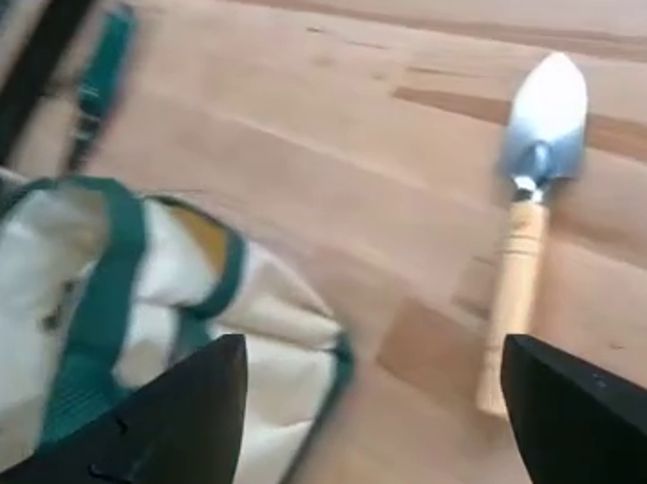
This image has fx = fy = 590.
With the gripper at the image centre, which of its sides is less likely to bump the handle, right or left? Left.
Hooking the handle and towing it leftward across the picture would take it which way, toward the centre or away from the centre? Toward the centre.
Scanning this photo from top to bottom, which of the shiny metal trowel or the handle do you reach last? The handle.
